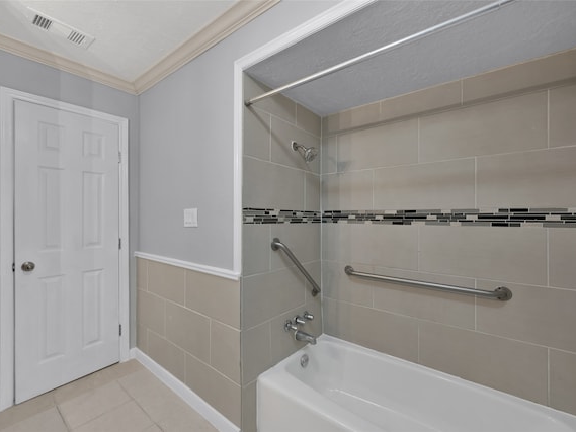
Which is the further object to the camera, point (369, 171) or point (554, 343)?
point (369, 171)

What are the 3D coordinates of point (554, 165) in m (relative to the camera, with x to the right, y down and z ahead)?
(1.26, -0.24, 1.22)

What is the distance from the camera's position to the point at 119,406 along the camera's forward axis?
1727 millimetres

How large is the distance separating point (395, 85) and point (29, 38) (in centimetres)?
228

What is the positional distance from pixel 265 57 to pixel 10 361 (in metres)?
2.41

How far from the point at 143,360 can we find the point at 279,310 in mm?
1377

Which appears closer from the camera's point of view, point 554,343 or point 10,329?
point 554,343

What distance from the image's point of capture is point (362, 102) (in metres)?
1.79

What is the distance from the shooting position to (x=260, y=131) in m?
1.55

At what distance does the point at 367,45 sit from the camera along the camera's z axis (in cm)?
124

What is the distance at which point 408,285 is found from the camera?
162cm

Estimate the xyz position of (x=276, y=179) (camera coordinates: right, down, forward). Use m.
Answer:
(-0.07, -0.23, 1.64)

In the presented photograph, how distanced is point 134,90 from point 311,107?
1.53 metres

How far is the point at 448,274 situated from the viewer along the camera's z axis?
1491 mm

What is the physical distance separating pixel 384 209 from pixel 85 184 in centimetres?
217

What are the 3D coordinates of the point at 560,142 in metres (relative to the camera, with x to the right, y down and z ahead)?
(1.28, -0.35, 1.20)

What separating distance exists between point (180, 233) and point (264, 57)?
124 cm

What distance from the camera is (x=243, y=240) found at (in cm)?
147

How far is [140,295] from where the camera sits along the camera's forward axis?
2.27 m

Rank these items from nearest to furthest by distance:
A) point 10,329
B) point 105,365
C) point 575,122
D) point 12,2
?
point 575,122
point 12,2
point 10,329
point 105,365

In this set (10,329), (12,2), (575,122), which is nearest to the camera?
(575,122)

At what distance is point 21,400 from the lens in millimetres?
1777

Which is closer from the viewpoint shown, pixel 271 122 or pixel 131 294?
pixel 271 122
